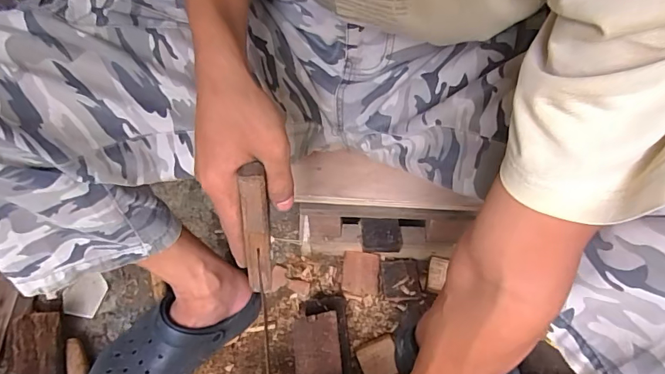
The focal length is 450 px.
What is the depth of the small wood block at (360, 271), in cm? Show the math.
Opposite edges: (360, 251), (360, 297)
Actual span ~ 7.5 cm
Span in pixels = 297 - 251 = 46 px
Depth = focal length * actual span / span in pixels = 450 * 7.5 / 46 = 73.4 cm
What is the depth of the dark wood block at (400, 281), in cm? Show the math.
Opposite edges: (380, 279), (419, 279)
Actual span ~ 6.5 cm
Span in pixels = 419 - 380 = 39 px
Depth = focal length * actual span / span in pixels = 450 * 6.5 / 39 = 75.0 cm
